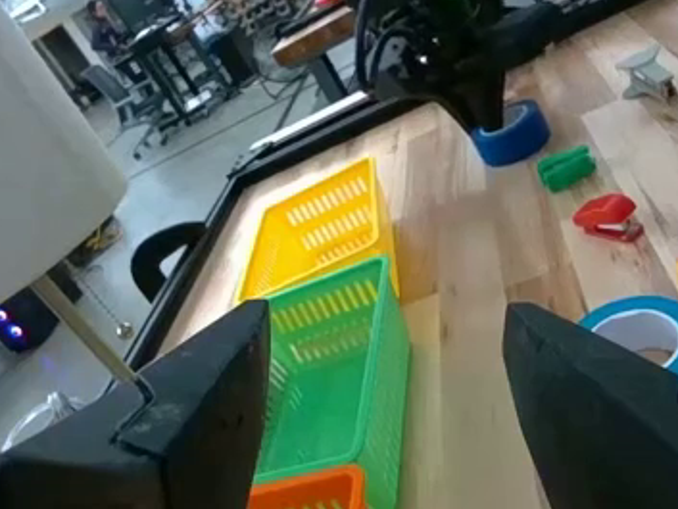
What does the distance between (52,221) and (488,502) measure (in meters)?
0.244

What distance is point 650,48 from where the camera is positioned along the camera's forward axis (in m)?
0.547

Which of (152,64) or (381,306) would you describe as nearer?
(381,306)

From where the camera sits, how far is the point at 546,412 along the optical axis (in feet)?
0.295

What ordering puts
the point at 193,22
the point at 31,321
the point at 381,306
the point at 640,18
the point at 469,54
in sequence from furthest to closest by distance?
1. the point at 193,22
2. the point at 31,321
3. the point at 640,18
4. the point at 469,54
5. the point at 381,306

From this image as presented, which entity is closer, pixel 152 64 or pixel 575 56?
pixel 575 56

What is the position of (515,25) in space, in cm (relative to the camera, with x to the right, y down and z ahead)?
(12.8, -16.5, 44.1)

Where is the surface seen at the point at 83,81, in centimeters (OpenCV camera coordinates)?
(-184.7, -125.0, 444.7)

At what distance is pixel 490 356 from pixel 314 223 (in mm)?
240

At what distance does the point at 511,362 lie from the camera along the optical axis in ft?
0.342

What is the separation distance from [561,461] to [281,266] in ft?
1.451

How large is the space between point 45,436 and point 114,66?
4756 mm

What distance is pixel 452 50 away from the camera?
46.7 centimetres

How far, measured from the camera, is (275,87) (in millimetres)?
4283

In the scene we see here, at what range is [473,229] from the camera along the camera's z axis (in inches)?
18.44

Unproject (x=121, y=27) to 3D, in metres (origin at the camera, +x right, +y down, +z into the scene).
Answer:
(-1.524, -1.591, 4.303)

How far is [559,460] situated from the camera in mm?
87

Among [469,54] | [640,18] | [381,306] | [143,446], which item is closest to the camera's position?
[143,446]

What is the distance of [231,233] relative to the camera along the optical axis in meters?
0.718

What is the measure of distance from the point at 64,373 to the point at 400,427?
109.58 inches

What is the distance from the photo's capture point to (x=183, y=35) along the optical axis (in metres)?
4.243

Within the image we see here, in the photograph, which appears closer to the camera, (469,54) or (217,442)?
(217,442)

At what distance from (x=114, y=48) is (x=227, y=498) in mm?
4795
